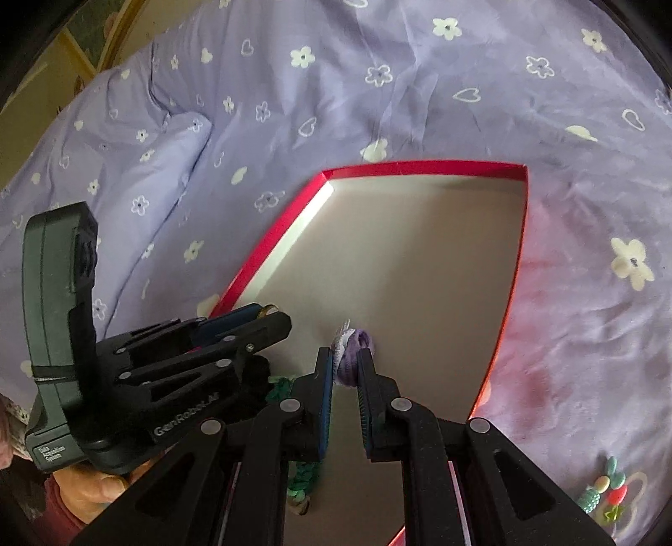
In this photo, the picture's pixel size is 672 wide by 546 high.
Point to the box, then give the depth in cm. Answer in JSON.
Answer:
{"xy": [269, 244], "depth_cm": 24.1}

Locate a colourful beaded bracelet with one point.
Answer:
[612, 497]

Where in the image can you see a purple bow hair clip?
[354, 351]

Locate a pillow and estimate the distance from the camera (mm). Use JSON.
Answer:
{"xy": [159, 168], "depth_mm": 443}

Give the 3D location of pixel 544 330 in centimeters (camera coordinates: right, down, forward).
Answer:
(11.0, 2.3, 10.8)

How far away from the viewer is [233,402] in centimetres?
9.7

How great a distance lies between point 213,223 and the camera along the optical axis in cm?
35.1

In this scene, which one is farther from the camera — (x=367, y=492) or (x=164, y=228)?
(x=164, y=228)

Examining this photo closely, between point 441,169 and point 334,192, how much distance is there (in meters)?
0.12

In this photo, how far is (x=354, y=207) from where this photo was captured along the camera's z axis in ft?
0.79

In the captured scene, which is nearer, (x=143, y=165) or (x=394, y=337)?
(x=394, y=337)

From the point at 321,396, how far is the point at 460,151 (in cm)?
24.1

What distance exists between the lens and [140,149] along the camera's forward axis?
51.9 cm

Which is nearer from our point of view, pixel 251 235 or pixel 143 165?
pixel 251 235

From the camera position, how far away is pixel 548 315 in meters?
0.11

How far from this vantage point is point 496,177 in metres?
0.16

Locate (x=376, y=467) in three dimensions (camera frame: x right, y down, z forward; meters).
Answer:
(0.018, 0.092, 0.109)

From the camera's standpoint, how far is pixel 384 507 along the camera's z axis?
9.2cm

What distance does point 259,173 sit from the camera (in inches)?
14.27

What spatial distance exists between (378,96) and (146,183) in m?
0.52

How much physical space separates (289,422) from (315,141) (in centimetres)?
36.4
